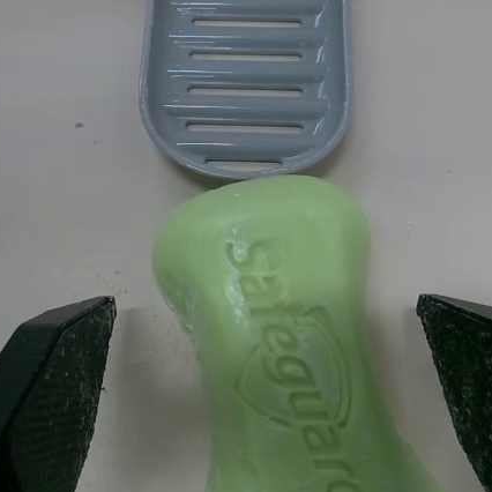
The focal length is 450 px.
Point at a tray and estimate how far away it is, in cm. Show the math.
Position in the image: (247, 80)
Edge pixels: (140, 90), (350, 90)
Size in the image = 350 − 140 = 210 px
Actual size ≈ 5.2 cm
Distance from the camera = focal length × actual size / size in the image = 450 × 5.2 / 210 = 11.1 cm
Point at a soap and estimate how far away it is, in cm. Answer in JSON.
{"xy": [298, 382], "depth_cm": 7.8}
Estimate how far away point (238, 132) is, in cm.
11.4
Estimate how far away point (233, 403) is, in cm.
8.0
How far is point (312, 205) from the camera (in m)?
0.09
